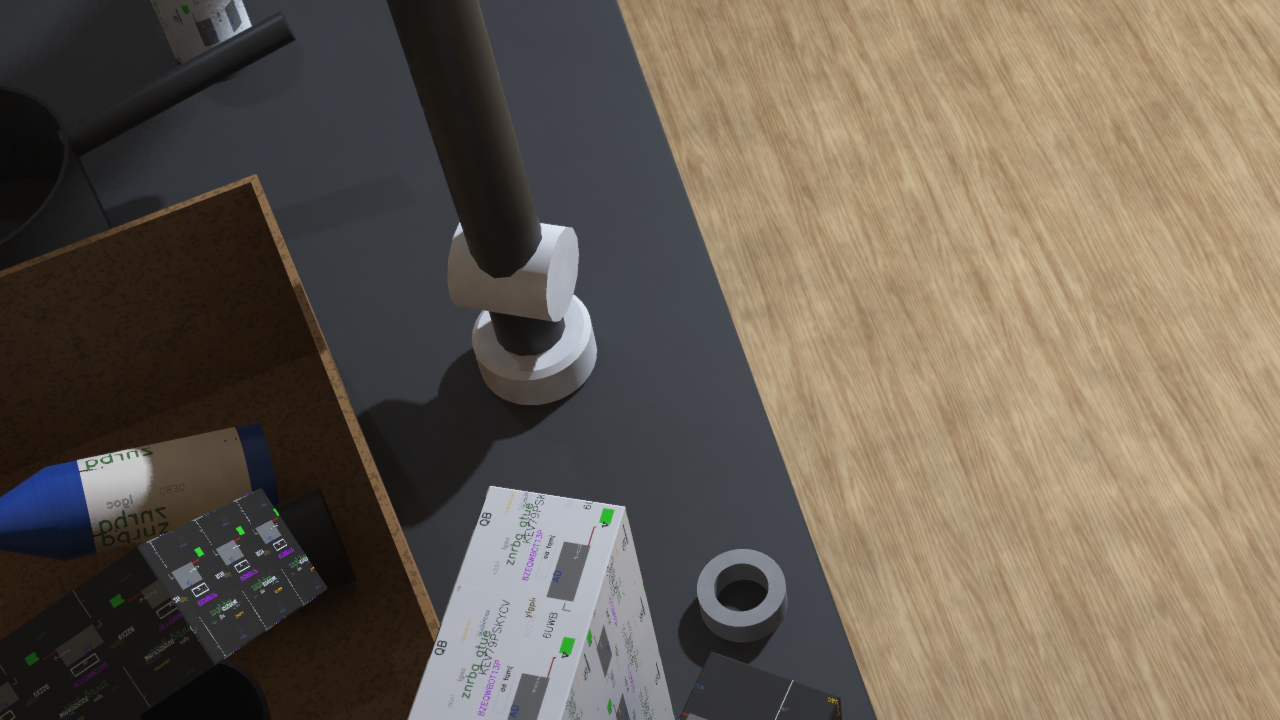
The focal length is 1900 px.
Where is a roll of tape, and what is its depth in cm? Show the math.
Location: (734, 571)
Endpoints: (735, 550), (750, 641)
Apparent size = √((750 - 735)² + (641 - 550)²) = 92 px
Actual size ≈ 5.5 cm
Depth = focal length · actual size / apparent size = 1900 · 5.5 / 92 = 113.6 cm
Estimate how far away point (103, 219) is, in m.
1.337
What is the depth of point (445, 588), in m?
1.147
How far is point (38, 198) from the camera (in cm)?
138.2
